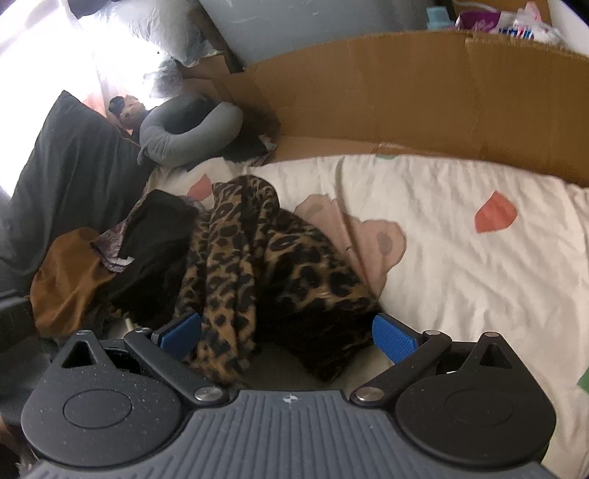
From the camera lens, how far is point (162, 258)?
1.475 ft

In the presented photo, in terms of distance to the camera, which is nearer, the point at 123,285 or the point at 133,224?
the point at 123,285

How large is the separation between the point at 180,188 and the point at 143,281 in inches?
10.19

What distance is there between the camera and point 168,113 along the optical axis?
65.3cm

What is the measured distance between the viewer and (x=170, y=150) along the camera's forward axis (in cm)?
59.5

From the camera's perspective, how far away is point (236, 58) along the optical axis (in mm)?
563

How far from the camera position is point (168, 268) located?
45.2 cm

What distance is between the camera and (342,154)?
533mm

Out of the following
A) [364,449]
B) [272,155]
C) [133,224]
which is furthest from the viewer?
[272,155]

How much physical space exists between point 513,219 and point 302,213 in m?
0.321

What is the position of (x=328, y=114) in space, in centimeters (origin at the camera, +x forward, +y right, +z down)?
(53.0, 7.5, -28.9)

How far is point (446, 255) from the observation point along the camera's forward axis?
11.61 inches

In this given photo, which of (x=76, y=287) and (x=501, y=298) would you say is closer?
(x=501, y=298)

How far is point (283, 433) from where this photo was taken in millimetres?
45

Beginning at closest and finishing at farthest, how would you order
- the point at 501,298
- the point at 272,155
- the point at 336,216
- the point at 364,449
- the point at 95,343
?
the point at 364,449 < the point at 95,343 < the point at 501,298 < the point at 336,216 < the point at 272,155

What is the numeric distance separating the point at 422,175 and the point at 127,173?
27.64 inches

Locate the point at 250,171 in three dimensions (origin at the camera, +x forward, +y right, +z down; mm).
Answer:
(595, -97, -179)

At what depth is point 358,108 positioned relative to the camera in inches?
18.32

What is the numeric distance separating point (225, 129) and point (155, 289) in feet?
1.330

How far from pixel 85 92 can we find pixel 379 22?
0.819 m

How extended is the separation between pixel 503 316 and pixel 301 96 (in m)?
0.554

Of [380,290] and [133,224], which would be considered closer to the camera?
[380,290]

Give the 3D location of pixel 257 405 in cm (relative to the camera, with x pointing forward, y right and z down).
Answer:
(5.3, -0.8, 3.4)
